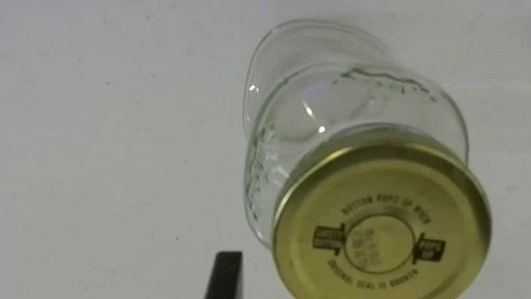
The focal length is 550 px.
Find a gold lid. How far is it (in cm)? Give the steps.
Pixel: (382, 215)
Opposite edges: (274, 227), (490, 227)
Apparent span = 490 - 274 = 216 px
Physical span ≈ 6.2 cm
Depth = focal length · physical span / apparent span = 550 · 6.2 / 216 = 15.8 cm
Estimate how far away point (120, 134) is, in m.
0.323
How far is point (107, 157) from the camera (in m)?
0.329
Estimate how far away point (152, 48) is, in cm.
30.3
